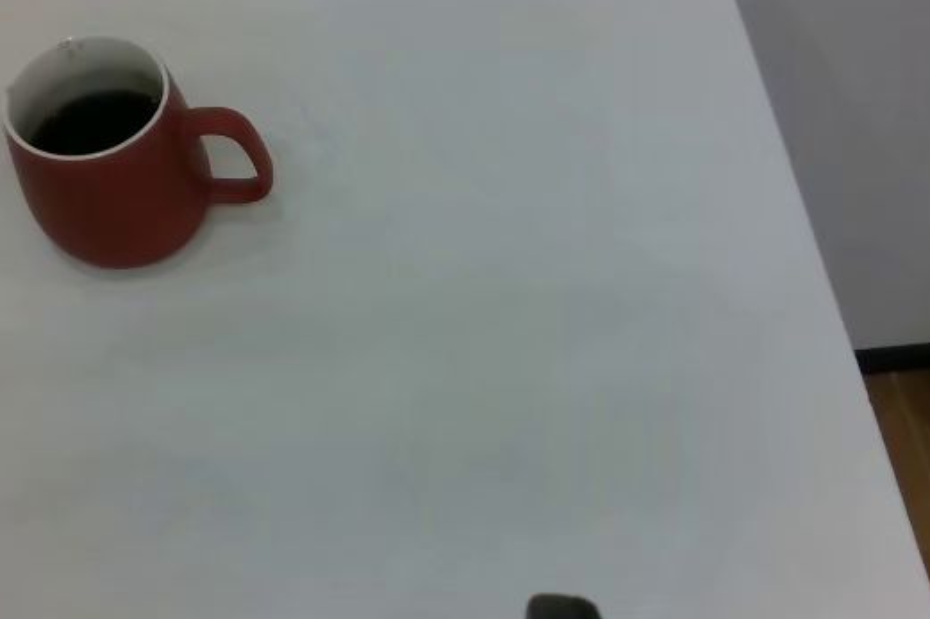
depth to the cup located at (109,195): 527 millimetres
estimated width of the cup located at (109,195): 96 millimetres
